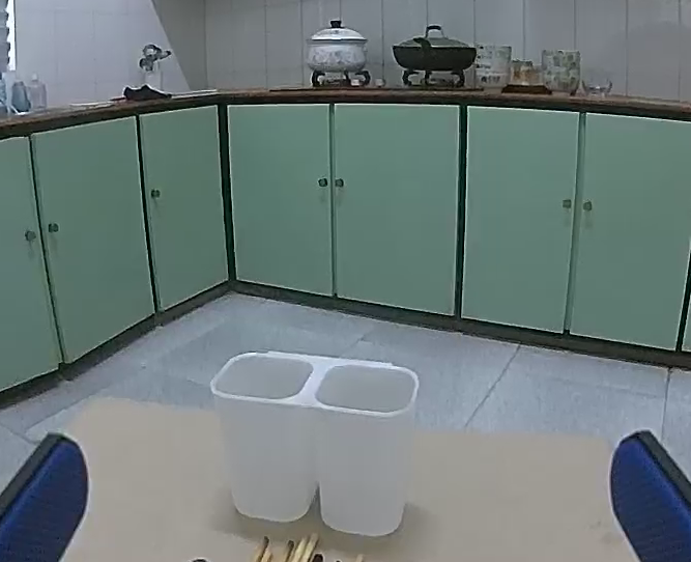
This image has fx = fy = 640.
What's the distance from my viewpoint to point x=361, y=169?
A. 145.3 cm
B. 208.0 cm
B. 208.0 cm
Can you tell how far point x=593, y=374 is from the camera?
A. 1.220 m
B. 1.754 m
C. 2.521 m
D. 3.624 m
B. 1.754 m
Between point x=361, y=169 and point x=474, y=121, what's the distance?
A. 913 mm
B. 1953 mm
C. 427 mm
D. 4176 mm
C. 427 mm
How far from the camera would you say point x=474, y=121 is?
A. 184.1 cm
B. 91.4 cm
A. 184.1 cm
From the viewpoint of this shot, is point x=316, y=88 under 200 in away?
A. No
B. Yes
B. Yes
